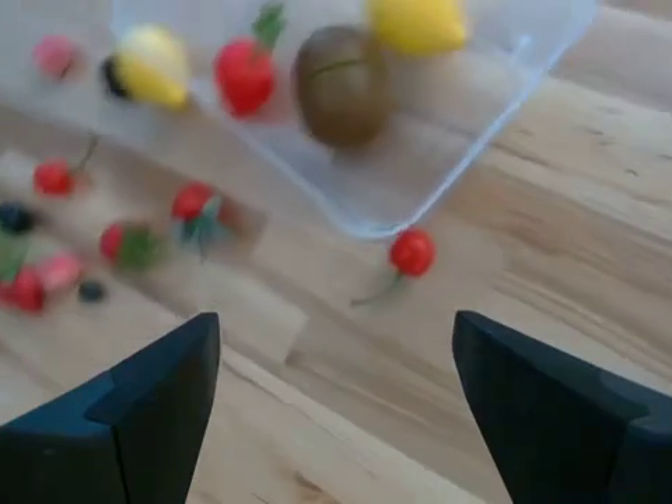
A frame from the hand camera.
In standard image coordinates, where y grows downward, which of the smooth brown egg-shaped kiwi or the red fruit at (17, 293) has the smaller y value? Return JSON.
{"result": "the smooth brown egg-shaped kiwi"}
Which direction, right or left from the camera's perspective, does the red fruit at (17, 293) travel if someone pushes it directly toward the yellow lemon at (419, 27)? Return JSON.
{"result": "right"}
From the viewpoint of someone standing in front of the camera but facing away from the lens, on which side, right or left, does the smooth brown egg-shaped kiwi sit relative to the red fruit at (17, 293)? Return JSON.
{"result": "right"}
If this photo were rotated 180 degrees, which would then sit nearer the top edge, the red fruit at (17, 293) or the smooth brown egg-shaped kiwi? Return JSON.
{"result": "the red fruit"}
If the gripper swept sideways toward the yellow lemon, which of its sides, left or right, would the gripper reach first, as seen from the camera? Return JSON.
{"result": "left"}
